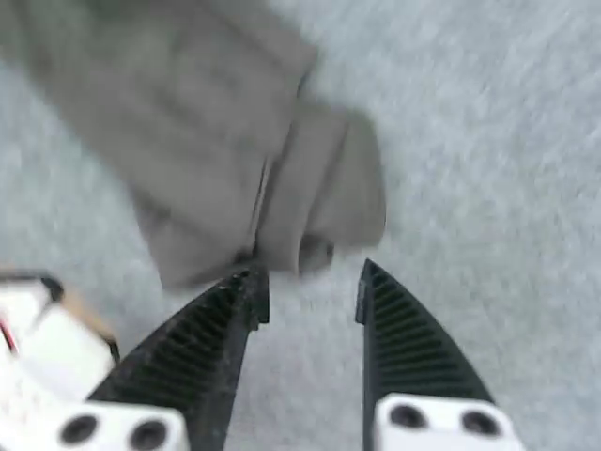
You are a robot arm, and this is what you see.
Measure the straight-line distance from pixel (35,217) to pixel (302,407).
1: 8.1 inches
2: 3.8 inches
1
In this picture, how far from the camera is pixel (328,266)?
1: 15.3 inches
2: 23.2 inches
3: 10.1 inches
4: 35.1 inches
3
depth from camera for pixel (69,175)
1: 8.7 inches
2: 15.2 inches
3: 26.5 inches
1
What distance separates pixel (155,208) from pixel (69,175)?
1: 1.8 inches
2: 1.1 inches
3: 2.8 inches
1
